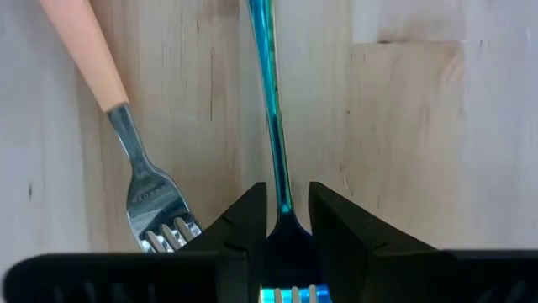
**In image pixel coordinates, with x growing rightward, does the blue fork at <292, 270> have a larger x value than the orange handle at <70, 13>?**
Yes.

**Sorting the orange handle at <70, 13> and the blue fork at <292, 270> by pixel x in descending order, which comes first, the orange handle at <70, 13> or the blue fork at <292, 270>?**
The blue fork.

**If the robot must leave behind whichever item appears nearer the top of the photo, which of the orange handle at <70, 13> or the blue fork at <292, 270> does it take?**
The blue fork.

